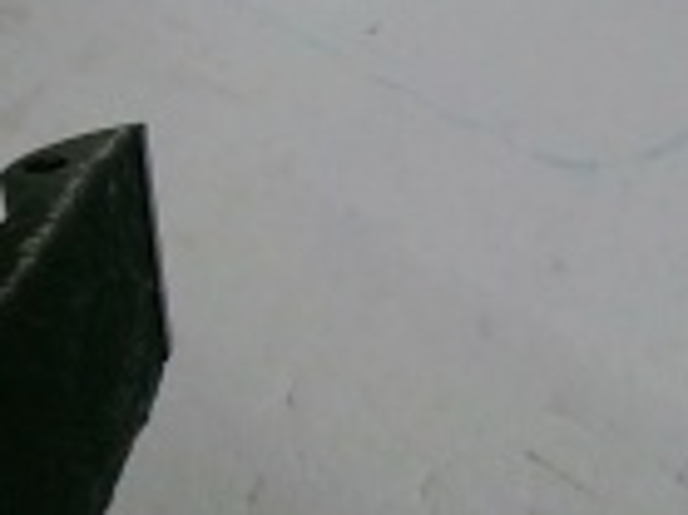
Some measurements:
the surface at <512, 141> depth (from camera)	0.23 metres.
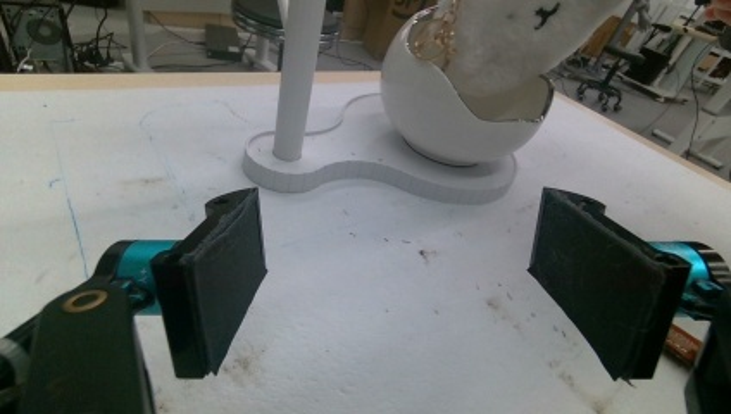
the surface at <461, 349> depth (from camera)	0.19 metres.
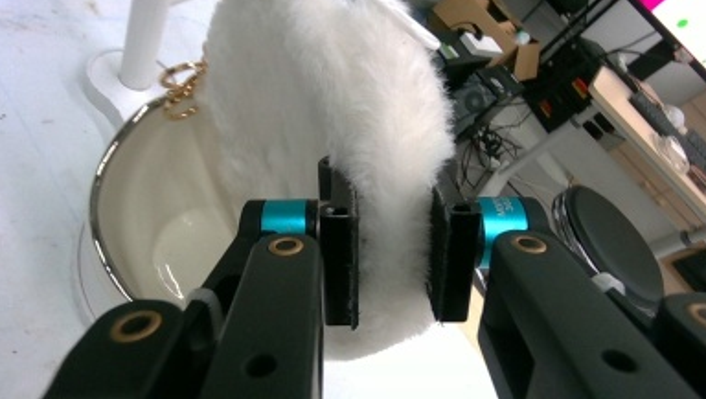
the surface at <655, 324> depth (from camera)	0.06 metres.
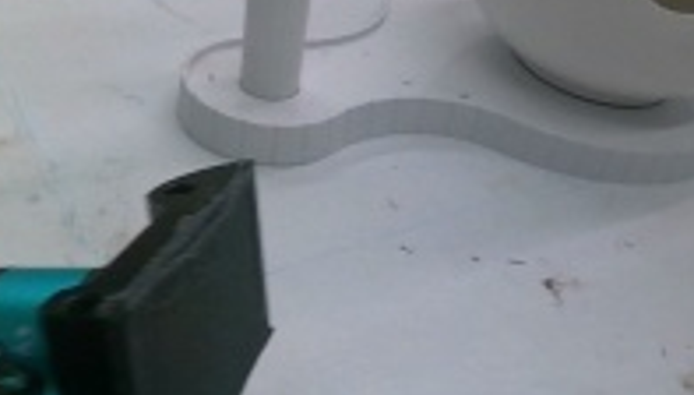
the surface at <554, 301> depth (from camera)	0.23 metres.
